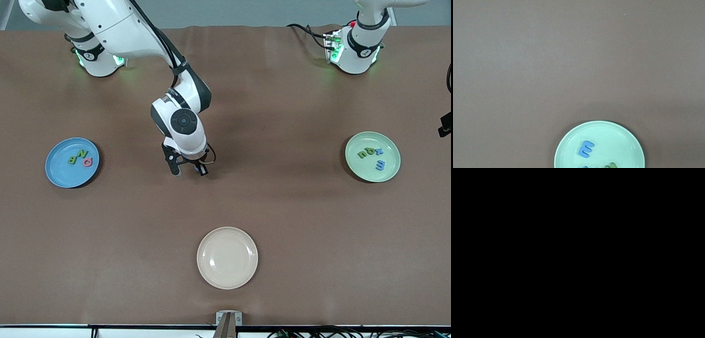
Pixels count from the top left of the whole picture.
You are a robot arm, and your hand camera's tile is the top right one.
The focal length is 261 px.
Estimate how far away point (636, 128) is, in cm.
58.4
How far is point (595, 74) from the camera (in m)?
0.564
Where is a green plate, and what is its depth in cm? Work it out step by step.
Location: (618, 143)
Edges: (554, 164), (644, 164)
Apparent size = 644 - 554 = 90 px
Actual size ≈ 20.1 cm
Depth = focal length · actual size / apparent size = 261 · 20.1 / 90 = 58.3 cm
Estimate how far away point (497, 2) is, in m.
0.537
